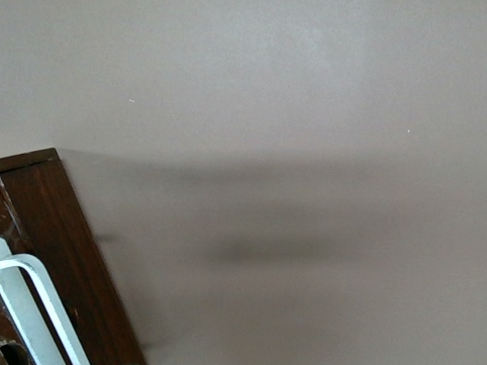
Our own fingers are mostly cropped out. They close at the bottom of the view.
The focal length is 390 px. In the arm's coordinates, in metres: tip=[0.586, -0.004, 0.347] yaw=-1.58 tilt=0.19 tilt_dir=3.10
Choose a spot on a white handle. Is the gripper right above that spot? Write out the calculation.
White handle: pixel (2, 263)
Spot straight below the gripper: (272, 174)
Gap right in the image ≈ -0.240 m
Gap up in the image ≈ -0.042 m
Image right, in the arm's axes = (cos(yaw), sin(yaw)) = (cos(-1.58), sin(-1.58)) = (-0.009, -1.000)
Image up, in the arm's axes = (-sin(yaw), cos(yaw)) = (1.000, -0.009)
Move = gap right · image right + gap up · image up = -0.240 · (-0.009, -1.000) + (-0.042) · (1.000, -0.009) = (-0.040, 0.240) m
Goal = tip + move = (0.586, -0.004) + (-0.040, 0.240) = (0.546, 0.236) m
Length of the move = √((-0.040)² + 0.240²) = 0.243 m
Lined up (within 0.02 m)? 0.243 ≥ 0.02, so no
